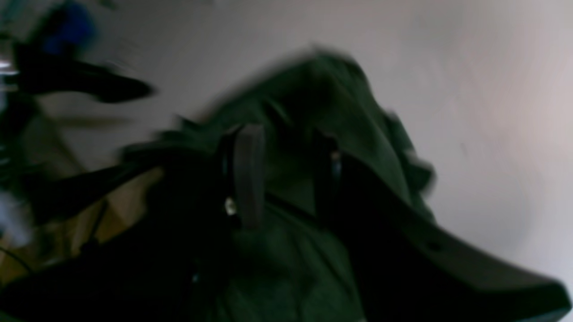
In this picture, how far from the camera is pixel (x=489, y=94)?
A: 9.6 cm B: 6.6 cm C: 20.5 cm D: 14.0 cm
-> C
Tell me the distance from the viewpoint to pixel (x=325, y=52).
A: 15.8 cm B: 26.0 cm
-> B
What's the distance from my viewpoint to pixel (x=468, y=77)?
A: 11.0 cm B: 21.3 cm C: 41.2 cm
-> B
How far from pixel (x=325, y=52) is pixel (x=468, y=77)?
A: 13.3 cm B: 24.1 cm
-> A
